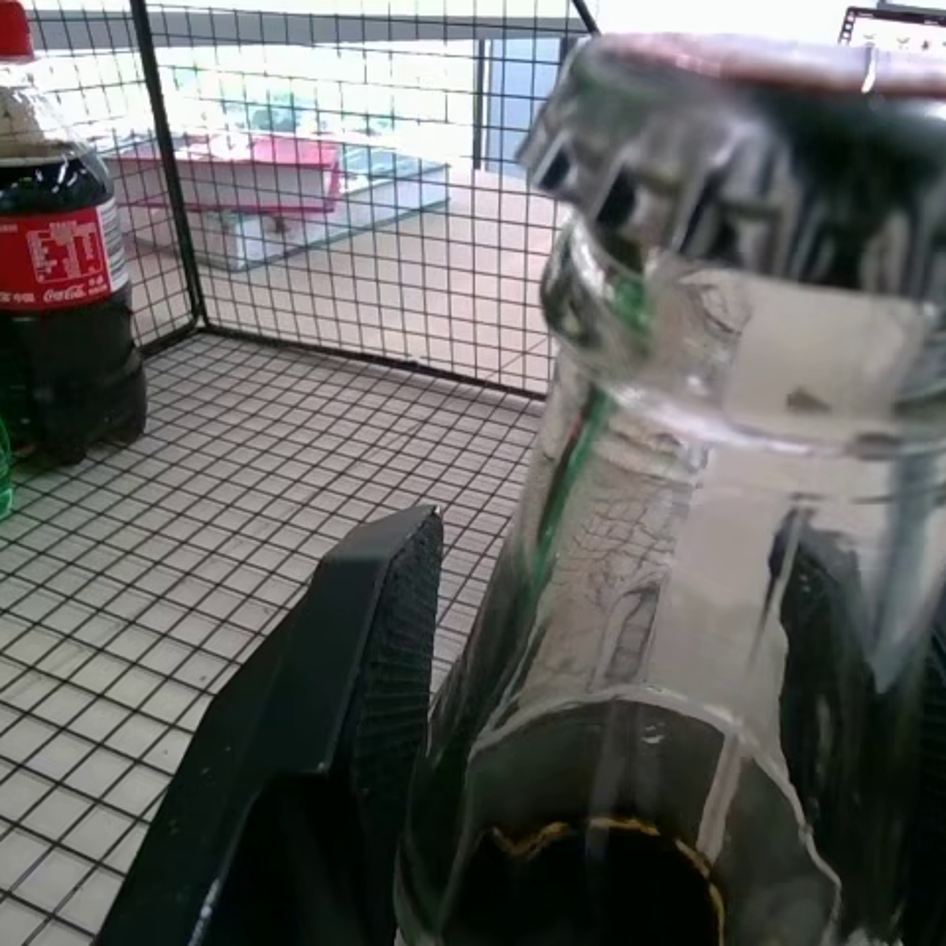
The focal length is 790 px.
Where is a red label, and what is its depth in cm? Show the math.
Location: (36, 261)
Edge pixels: (32, 216), (38, 308)
Size in pixels = √((38 - 32)² + (308 - 216)²) = 92 px
Physical size ≈ 3.1 cm
Depth = focal length · physical size / size in pixels = 790 · 3.1 / 92 = 26.6 cm
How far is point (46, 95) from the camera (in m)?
0.262
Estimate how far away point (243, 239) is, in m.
0.517
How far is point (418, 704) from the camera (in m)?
0.080
